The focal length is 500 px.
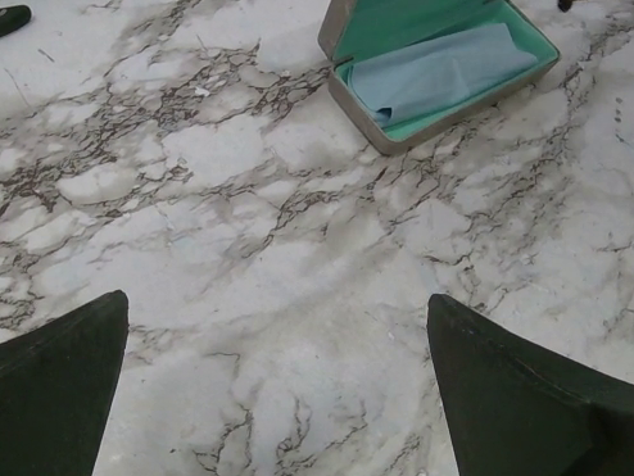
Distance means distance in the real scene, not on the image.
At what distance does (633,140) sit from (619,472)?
1.188ft

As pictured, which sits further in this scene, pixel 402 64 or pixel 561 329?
pixel 402 64

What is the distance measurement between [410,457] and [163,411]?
0.388 feet

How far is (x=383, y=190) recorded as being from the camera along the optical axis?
299 mm

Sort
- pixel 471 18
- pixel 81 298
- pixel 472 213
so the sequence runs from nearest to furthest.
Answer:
1. pixel 81 298
2. pixel 472 213
3. pixel 471 18

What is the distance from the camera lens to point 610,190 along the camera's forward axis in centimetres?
33.5

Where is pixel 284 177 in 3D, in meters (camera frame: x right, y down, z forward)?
(-0.019, -0.034, 0.288)

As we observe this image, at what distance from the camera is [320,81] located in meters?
0.32

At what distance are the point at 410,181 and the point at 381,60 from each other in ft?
0.27

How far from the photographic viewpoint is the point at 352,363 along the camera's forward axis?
253 mm

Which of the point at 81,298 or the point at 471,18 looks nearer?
the point at 81,298

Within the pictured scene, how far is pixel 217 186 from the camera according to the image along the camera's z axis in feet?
0.91

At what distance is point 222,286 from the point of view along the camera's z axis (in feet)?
0.84

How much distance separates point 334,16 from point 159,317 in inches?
7.32

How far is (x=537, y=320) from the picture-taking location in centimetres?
28.5

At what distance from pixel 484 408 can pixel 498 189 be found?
0.769 feet

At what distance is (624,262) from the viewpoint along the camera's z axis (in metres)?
0.31

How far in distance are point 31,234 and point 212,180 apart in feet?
0.31

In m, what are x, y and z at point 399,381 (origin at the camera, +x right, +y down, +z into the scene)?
(0.041, 0.072, 0.254)

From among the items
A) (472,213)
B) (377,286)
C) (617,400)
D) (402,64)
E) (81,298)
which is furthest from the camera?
(402,64)

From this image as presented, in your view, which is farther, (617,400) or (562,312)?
(562,312)

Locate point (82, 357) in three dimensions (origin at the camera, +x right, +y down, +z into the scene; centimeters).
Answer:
(-5.5, 2.8, 11.6)

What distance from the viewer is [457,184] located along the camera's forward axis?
312 mm
